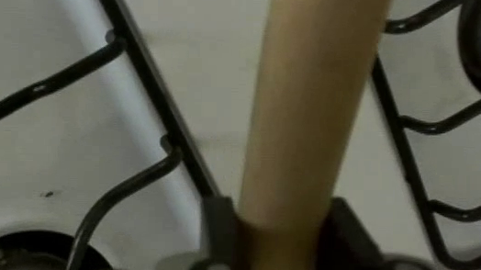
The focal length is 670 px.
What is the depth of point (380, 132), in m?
0.358
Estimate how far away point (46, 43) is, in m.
0.319
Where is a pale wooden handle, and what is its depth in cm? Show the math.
Pixel: (332, 20)
Edge pixels: (259, 65), (365, 85)
Size in pixels = √((365 - 259)² + (85 - 65)²) = 108 px
Real size ≈ 2.0 cm
Depth = focal length × real size / size in pixels = 670 × 2.0 / 108 = 12.4 cm
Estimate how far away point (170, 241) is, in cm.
35.9
